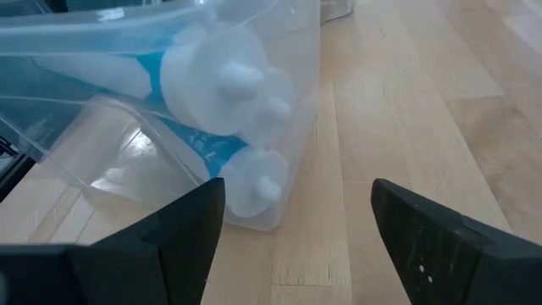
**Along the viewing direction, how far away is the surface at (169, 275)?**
6.3 cm

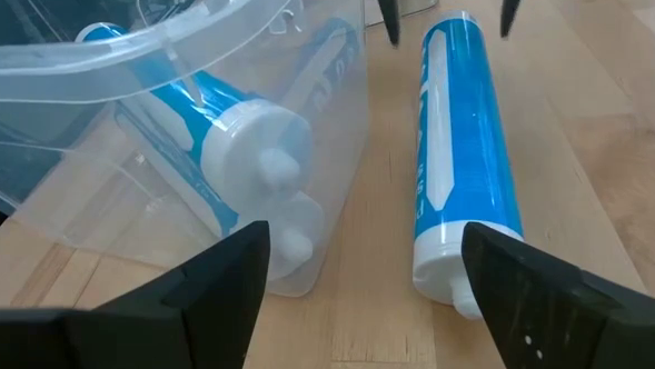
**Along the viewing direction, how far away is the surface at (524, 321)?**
7.7 cm

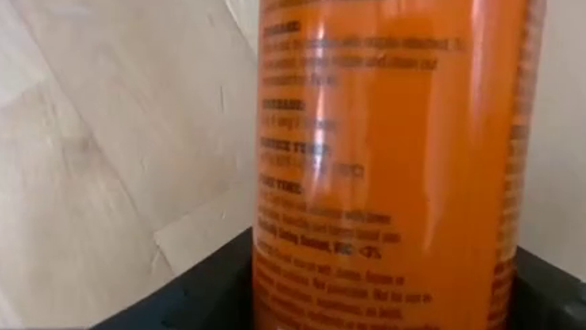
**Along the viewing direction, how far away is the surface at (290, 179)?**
6.6 cm

